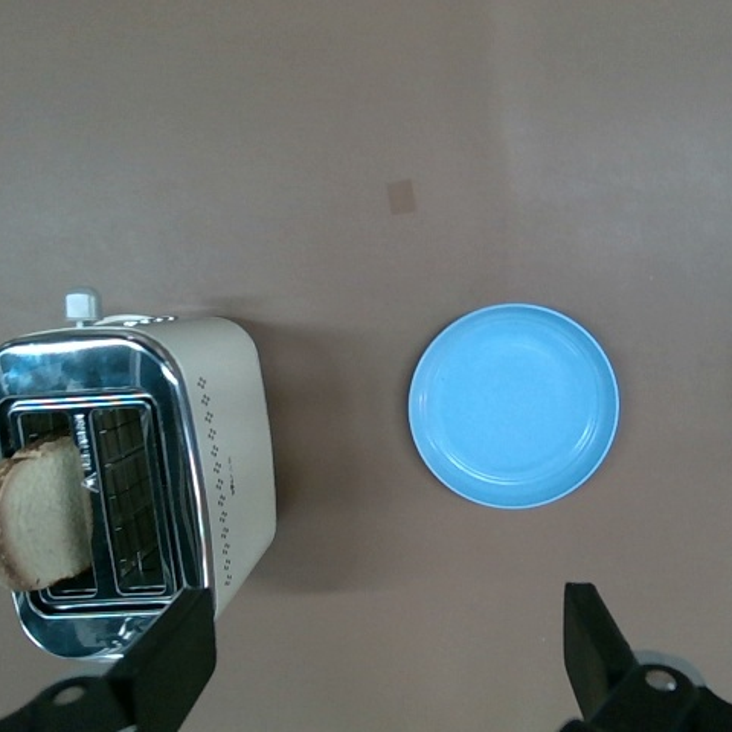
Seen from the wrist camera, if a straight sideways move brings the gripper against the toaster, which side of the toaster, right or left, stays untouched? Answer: left
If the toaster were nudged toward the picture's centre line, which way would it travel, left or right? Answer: right
